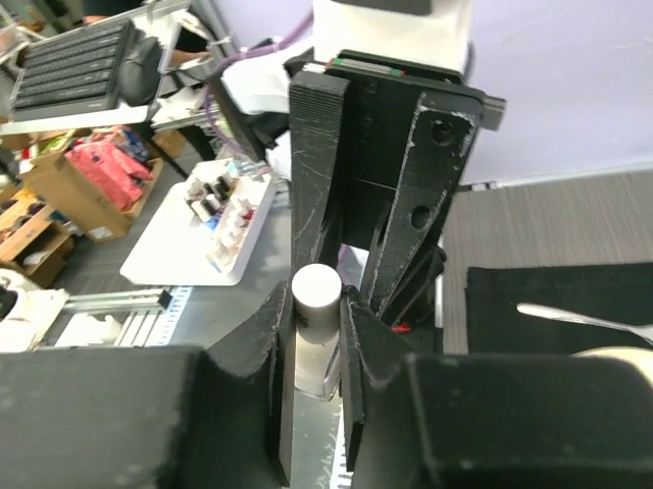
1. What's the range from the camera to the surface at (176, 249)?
approximately 78.3 centimeters
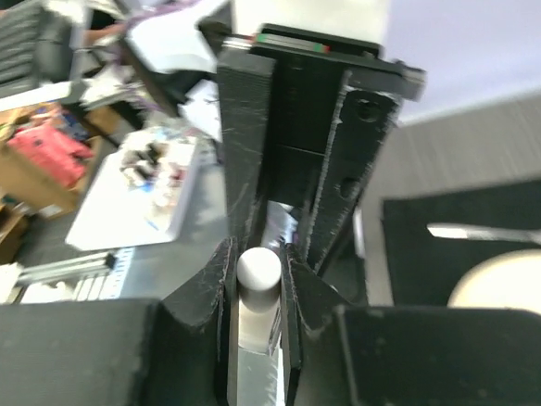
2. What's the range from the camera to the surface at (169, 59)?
approximately 38.8 centimeters
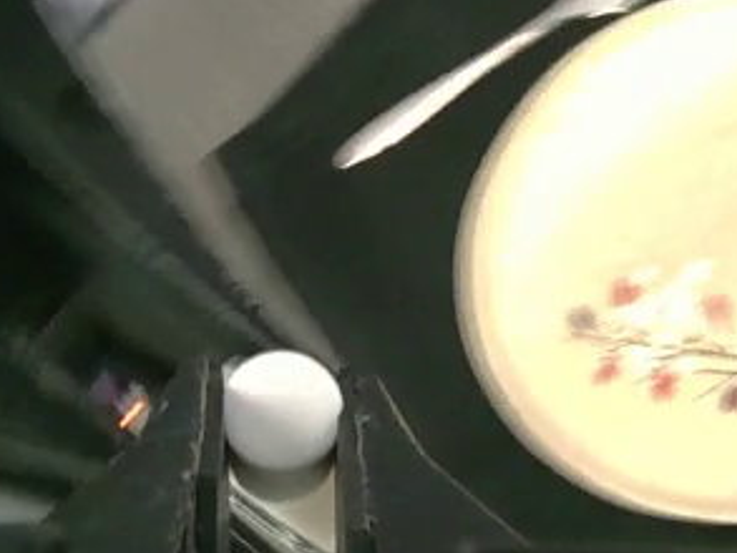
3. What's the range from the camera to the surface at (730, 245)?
approximately 38.1 centimeters
